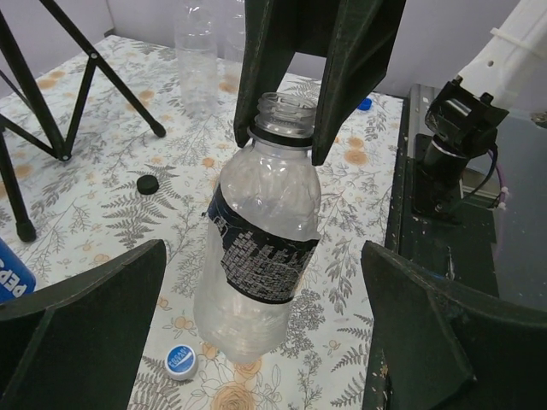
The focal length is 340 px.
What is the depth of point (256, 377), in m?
0.321
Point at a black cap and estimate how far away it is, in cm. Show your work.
Position in the image: (147, 183)
Edges: (137, 186), (158, 182)
Span in the image = sqrt((158 - 137)^2 + (186 - 182)^2) = 21 px
Real span ≈ 2.9 cm
Distance = focal length * real span / span in the image = 340 * 2.9 / 21 = 47.0 cm
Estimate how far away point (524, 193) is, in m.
0.524
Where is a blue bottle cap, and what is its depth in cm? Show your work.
Position in the image: (180, 361)
Edges: (165, 362), (197, 362)
Span in the image = 197 - 165 = 32 px
Real span ≈ 3.0 cm
Distance = focal length * real span / span in the image = 340 * 3.0 / 32 = 31.9 cm
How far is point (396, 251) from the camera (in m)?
0.436
